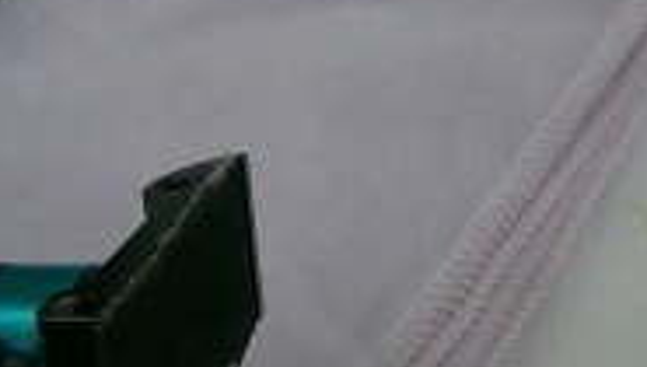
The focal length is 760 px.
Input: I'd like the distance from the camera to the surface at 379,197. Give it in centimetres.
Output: 18.7 centimetres
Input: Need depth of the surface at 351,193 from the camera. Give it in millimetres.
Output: 190 millimetres
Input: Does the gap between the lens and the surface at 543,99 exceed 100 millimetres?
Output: Yes
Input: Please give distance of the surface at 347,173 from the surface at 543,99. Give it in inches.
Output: 2.1 inches
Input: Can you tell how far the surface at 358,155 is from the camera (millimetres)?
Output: 198 millimetres
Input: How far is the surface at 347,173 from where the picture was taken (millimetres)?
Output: 194 millimetres
